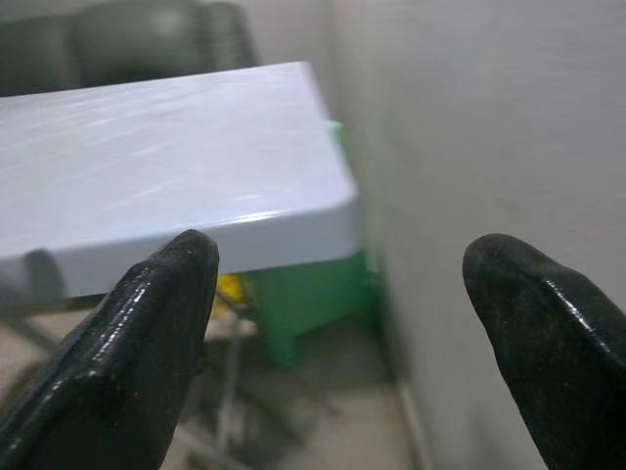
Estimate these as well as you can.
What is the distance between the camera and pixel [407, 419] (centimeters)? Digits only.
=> 85.8
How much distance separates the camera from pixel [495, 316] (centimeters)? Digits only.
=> 8.8
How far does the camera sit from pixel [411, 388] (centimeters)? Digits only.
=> 79.7
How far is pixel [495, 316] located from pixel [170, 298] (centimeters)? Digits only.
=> 6.8
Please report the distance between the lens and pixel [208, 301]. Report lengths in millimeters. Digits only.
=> 93
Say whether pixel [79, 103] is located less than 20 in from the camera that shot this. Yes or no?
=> no
